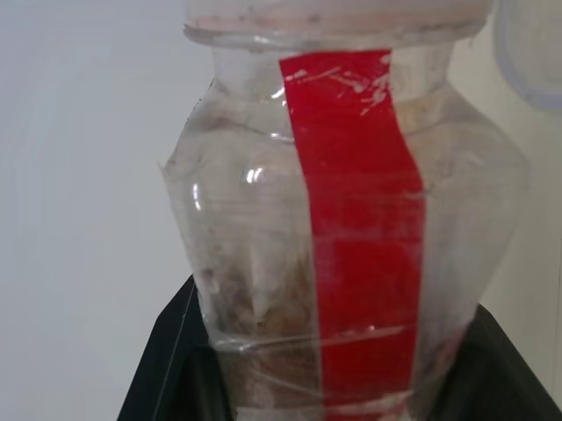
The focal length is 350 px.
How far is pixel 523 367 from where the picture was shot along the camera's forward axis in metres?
0.07

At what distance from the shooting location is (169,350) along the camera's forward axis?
6.1cm

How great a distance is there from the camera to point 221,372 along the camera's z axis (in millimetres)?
68

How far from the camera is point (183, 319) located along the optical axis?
0.07 metres

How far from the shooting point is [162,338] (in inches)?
2.48

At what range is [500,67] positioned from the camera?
0.24m
